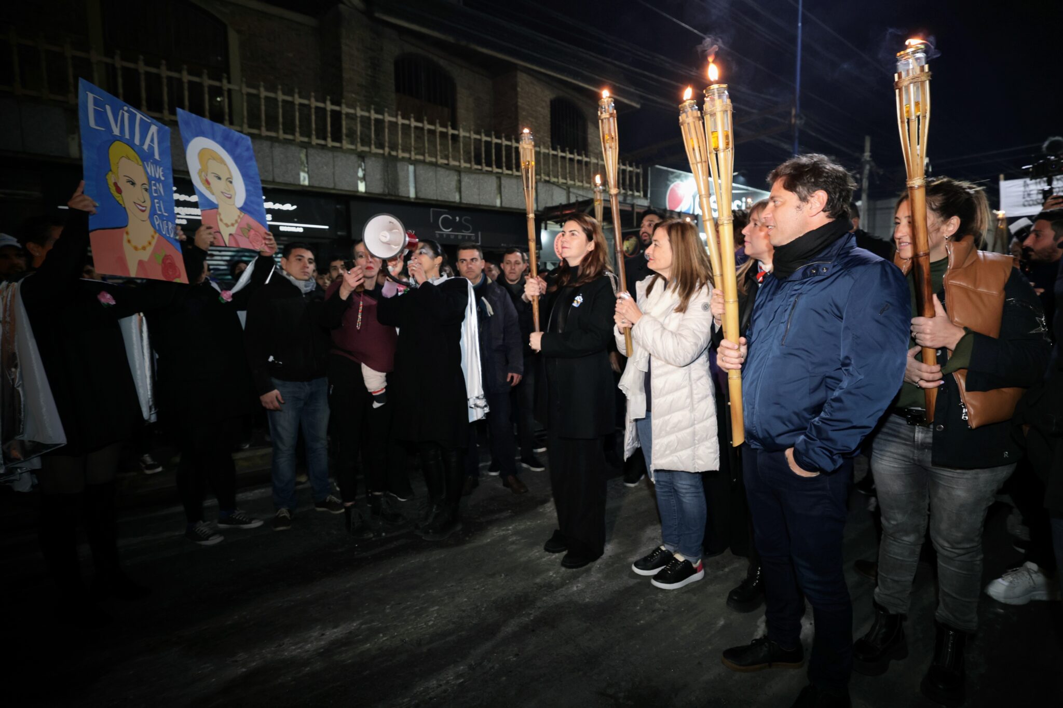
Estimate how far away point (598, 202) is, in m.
4.000
